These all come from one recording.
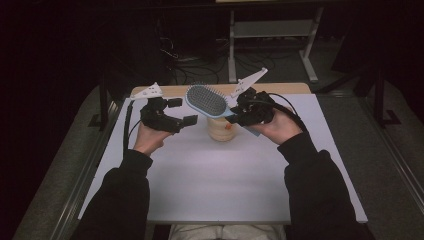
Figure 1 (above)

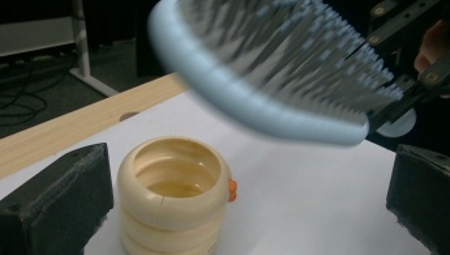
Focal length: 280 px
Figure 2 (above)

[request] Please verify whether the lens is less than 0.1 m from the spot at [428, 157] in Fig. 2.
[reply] yep
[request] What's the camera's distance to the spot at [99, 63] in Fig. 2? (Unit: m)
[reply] approx. 2.00 m
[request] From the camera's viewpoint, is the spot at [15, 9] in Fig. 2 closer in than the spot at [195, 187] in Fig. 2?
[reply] nope
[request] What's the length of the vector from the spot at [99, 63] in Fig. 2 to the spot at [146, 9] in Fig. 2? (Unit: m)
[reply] approx. 0.73 m
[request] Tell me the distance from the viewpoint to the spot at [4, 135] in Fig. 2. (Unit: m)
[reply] approx. 1.30 m
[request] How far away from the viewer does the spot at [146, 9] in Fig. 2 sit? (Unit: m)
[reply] approx. 1.48 m
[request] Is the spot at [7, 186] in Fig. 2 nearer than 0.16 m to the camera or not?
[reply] nope
